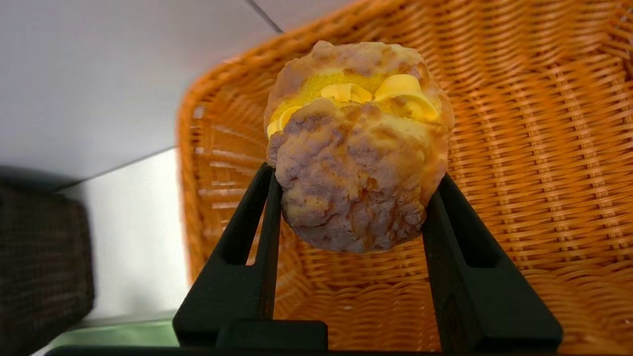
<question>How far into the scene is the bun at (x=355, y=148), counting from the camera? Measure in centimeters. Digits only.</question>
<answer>10.5</answer>
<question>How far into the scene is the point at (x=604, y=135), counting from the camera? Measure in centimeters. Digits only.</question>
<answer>18.1</answer>
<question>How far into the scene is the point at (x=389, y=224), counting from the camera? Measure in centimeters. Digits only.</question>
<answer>11.3</answer>
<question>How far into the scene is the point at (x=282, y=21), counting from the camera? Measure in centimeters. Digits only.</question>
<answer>17.6</answer>
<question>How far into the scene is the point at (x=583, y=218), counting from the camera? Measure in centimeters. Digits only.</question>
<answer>18.0</answer>
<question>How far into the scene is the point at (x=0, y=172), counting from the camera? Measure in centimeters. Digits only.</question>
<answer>31.8</answer>
